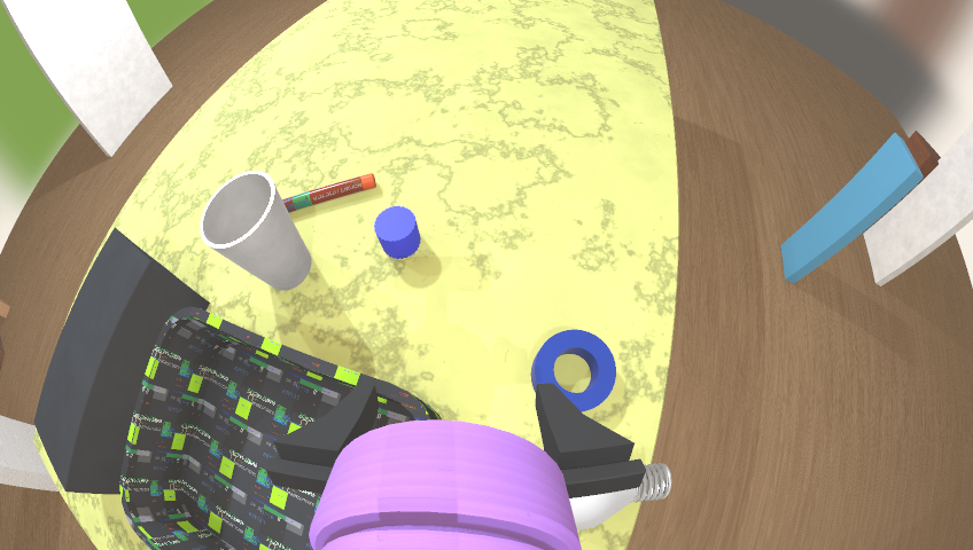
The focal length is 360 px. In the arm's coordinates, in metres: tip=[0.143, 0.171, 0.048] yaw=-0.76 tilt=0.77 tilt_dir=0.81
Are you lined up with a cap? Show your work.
Cap: at (397, 232)
Where the gripper would land, going straight down: (466, 414)
Error right in the image ≈ -0.051 m
Error up in the image ≈ 0.132 m
Image right, in the arm's axes = (cos(yaw), sin(yaw)) = (cos(-0.76), sin(-0.76)) = (0.725, -0.689)
Image up, in the arm's axes = (-sin(yaw), cos(yaw)) = (0.689, 0.725)
Move = error right * image right + error up * image up = -0.051 * (0.725, -0.689) + 0.132 * (0.689, 0.725) = (0.054, 0.131) m
Goal = tip + move = (0.143, 0.171) + (0.054, 0.131) = (0.197, 0.302) m
Length of the move = sqrt(0.054^2 + 0.131^2) = 0.142 m
Lined up (within 0.02 m)? 0.142 >= 0.02, so no
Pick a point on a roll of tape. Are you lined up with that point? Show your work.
Roll of tape: at (591, 356)
Where the gripper would land, going straight down: (466, 414)
Error right in the image ≈ 0.089 m
Error up in the image ≈ 0.035 m
Image right, in the arm's axes = (cos(yaw), sin(yaw)) = (cos(-0.76), sin(-0.76)) = (0.725, -0.689)
Image up, in the arm's axes = (-sin(yaw), cos(yaw)) = (0.689, 0.725)
Move = error right * image right + error up * image up = 0.089 * (0.725, -0.689) + 0.035 * (0.689, 0.725) = (0.089, -0.036) m
Goal = tip + move = (0.143, 0.171) + (0.089, -0.036) = (0.232, 0.135) m
Length of the move = sqrt(0.089^2 + (-0.036)^2) = 0.096 m
Lined up (within 0.02 m)? 0.096 >= 0.02, so no
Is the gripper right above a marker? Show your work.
Marker: at (329, 193)
Where the gripper would land, going straight down: (466, 414)
Error right in the image ≈ -0.127 m
Error up in the image ≈ 0.189 m
Image right, in the arm's axes = (cos(yaw), sin(yaw)) = (cos(-0.76), sin(-0.76)) = (0.725, -0.689)
Image up, in the arm's axes = (-sin(yaw), cos(yaw)) = (0.689, 0.725)
Move = error right * image right + error up * image up = -0.127 * (0.725, -0.689) + 0.189 * (0.689, 0.725) = (0.038, 0.225) m
Goal = tip + move = (0.143, 0.171) + (0.038, 0.225) = (0.181, 0.396) m
Length of the move = sqrt(0.038^2 + 0.225^2) = 0.228 m
Lined up (within 0.02 m)? 0.228 >= 0.02, so no
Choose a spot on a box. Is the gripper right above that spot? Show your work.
Box: at (117, 360)
Where the gripper would land, going straight down: (466, 414)
Error right in the image ≈ -0.278 m
Error up in the image ≈ 0.004 m
Image right, in the arm's axes = (cos(yaw), sin(yaw)) = (cos(-0.76), sin(-0.76)) = (0.725, -0.689)
Image up, in the arm's axes = (-sin(yaw), cos(yaw)) = (0.689, 0.725)
Move = error right * image right + error up * image up = -0.278 * (0.725, -0.689) + 0.004 * (0.689, 0.725) = (-0.199, 0.194) m
Goal = tip + move = (0.143, 0.171) + (-0.199, 0.194) = (-0.056, 0.365) m
Length of the move = sqrt((-0.199)^2 + 0.194^2) = 0.278 m
Lined up (within 0.02 m)? 0.278 >= 0.02, so no
